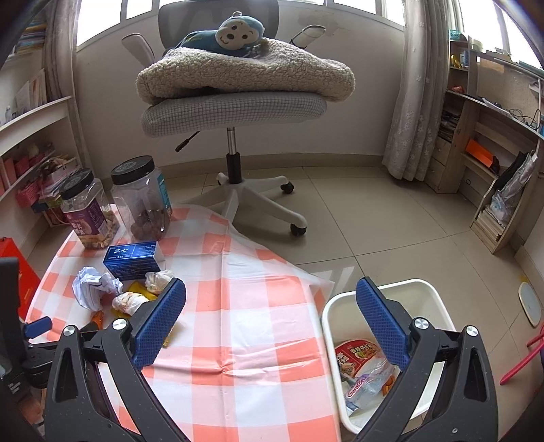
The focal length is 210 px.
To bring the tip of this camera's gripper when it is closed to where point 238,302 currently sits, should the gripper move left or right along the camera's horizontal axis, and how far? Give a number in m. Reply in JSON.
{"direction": "left", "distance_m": 0.049}

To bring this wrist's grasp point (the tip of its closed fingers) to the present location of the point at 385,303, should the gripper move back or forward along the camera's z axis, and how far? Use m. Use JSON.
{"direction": "back", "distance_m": 0.048}

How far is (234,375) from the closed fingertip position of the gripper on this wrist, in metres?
0.17

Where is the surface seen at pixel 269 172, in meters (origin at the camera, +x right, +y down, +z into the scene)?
(-0.018, -0.296, 1.219)

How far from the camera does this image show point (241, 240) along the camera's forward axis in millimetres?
428

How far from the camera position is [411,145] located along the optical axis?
0.97 m

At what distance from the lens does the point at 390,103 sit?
1066mm

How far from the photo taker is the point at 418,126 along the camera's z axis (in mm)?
898

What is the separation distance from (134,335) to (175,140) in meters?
1.24

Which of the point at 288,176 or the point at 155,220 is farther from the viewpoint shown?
the point at 288,176

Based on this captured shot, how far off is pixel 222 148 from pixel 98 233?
0.95 meters

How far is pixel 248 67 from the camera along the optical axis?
0.35m

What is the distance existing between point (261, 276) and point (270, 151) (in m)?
1.03

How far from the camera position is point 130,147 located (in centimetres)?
100.7

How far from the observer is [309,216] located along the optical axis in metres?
0.88

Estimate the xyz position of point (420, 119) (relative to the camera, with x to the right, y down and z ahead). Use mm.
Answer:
(848, -589, 867)

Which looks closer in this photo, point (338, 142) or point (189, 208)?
point (189, 208)

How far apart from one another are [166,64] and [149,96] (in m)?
0.09

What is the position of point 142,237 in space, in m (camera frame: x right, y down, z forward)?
(-0.267, 0.031, 0.373)

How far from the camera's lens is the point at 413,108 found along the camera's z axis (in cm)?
83.6

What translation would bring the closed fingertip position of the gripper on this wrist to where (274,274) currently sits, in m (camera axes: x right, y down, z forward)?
(0.002, 0.048, 0.201)

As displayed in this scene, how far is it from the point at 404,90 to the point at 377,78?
0.22m

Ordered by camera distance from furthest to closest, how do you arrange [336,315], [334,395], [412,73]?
[412,73]
[336,315]
[334,395]

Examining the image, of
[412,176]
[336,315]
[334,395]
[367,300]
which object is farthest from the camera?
[412,176]

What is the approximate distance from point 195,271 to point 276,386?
223 millimetres

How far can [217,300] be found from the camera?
28.9 cm

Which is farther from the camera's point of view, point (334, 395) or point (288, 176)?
point (288, 176)
